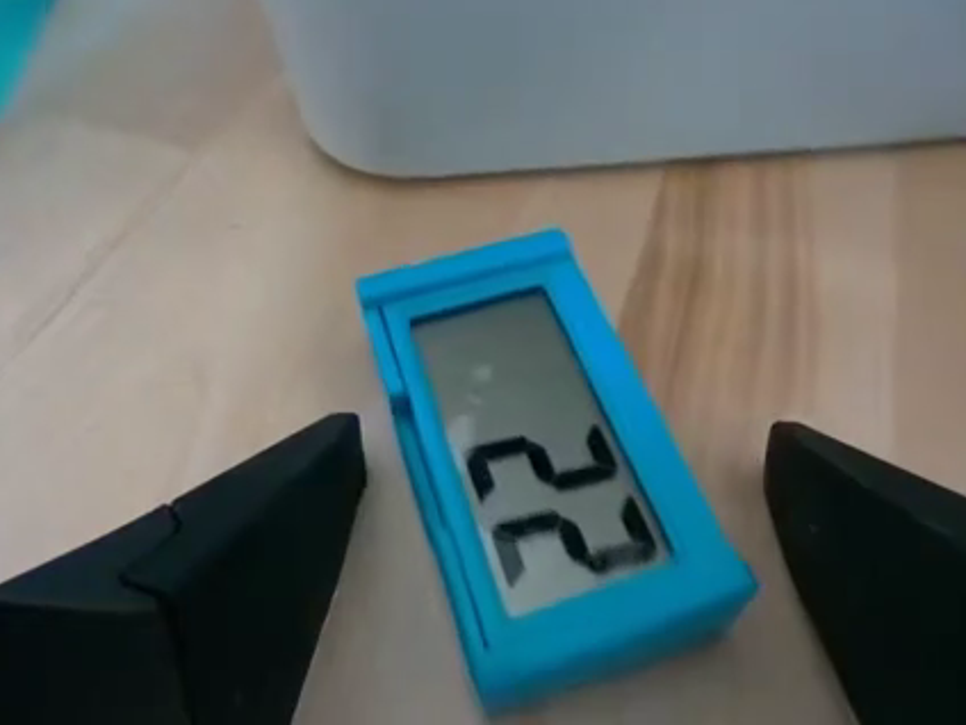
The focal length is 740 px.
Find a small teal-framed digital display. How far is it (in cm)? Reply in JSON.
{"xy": [598, 575], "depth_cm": 8.8}
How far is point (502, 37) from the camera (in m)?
0.120
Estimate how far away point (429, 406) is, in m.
0.102
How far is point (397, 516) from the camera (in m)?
0.106
